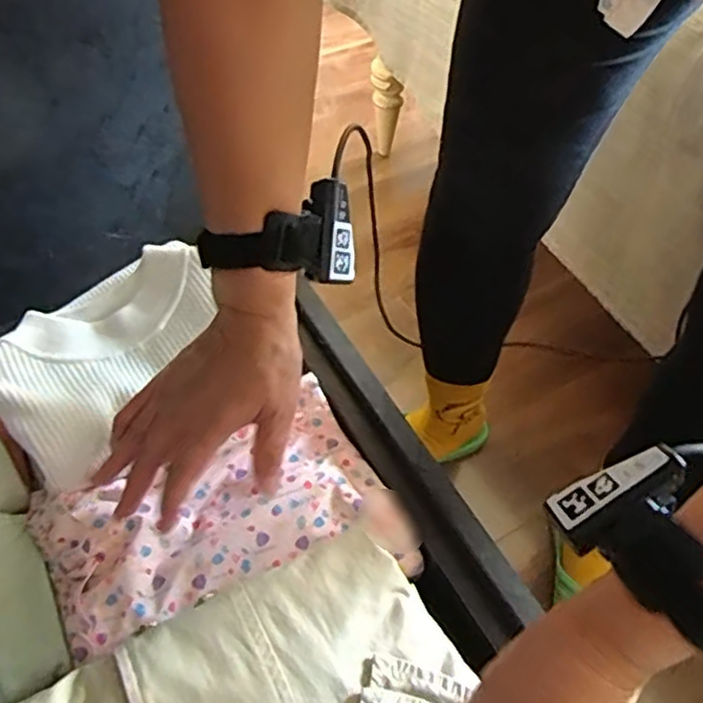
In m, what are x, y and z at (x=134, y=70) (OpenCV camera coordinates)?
(-0.187, -0.242, 0.585)

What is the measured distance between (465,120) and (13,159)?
1.242 feet

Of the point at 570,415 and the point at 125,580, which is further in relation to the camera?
the point at 570,415

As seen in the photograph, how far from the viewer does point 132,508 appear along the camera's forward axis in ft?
1.505

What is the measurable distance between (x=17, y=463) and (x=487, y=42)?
491 mm

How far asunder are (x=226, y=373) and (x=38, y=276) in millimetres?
316

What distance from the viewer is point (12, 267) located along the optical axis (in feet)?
2.022

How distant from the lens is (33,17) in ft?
1.653

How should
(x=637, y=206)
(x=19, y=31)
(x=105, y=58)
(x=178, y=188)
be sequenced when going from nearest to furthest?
(x=19, y=31)
(x=105, y=58)
(x=178, y=188)
(x=637, y=206)

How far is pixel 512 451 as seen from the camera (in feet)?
3.358

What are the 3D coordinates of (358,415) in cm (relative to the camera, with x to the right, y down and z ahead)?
(0.5, 5.1, 54.4)

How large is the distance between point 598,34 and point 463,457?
651 millimetres

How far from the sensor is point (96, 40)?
547 millimetres

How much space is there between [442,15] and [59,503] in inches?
34.12

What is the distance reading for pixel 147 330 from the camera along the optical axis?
533 millimetres

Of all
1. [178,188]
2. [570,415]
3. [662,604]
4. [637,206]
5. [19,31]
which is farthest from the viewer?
[570,415]

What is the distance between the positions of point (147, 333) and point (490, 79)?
1.125ft

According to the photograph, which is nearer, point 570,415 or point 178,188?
point 178,188

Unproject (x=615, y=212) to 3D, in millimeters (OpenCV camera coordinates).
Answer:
(325, -172, 838)

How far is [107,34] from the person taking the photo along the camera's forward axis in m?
0.549

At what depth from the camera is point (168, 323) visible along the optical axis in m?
0.533

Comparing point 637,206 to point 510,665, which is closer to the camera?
point 510,665

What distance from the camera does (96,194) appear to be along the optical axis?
636mm
